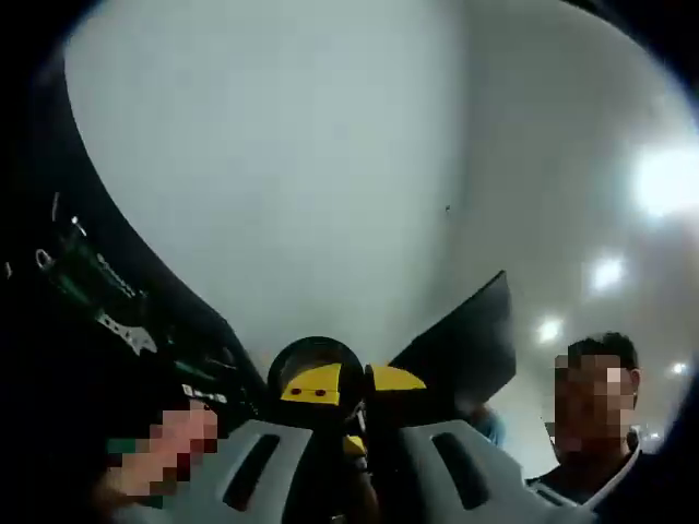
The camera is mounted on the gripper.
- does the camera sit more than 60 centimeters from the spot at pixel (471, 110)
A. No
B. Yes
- B. Yes
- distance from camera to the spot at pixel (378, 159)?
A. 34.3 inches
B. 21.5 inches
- A. 34.3 inches
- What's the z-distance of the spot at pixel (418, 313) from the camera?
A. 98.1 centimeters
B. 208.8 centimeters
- B. 208.8 centimeters
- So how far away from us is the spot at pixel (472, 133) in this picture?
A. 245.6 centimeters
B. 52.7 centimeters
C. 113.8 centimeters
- C. 113.8 centimeters
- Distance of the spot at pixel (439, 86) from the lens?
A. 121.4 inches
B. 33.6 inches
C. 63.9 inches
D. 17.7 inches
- B. 33.6 inches
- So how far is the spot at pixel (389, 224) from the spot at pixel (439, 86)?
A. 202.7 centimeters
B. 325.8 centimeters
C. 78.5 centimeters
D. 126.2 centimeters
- C. 78.5 centimeters
